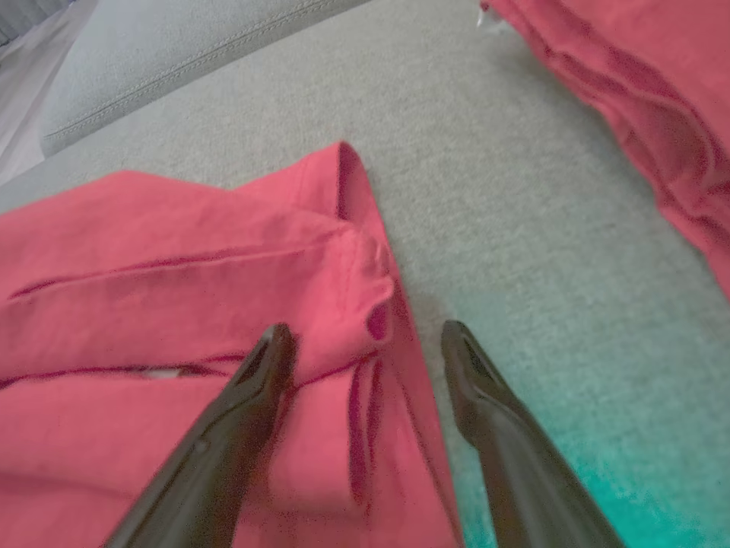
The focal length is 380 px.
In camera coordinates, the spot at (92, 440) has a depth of 8.7cm.
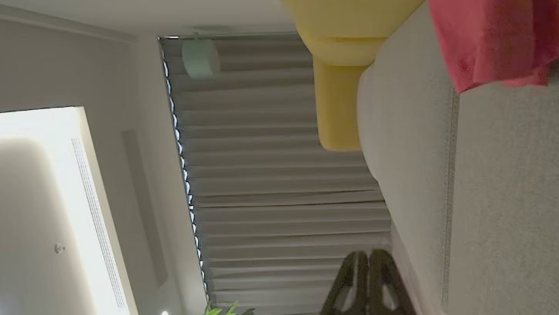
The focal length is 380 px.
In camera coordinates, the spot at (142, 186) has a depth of 383.8cm.
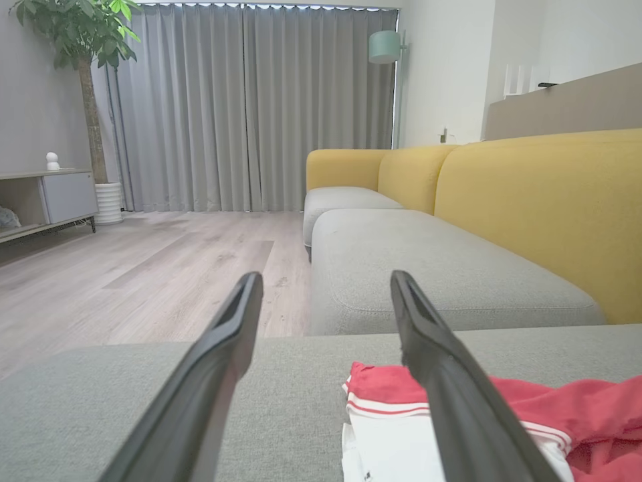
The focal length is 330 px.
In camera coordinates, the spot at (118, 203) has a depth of 289.6cm.
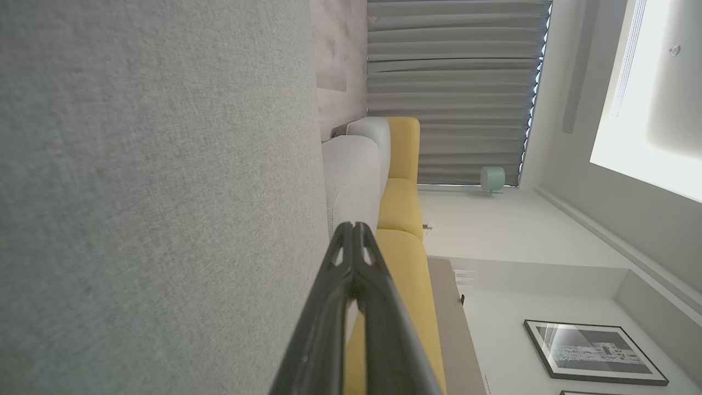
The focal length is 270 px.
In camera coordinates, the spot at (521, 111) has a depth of 320.0cm.
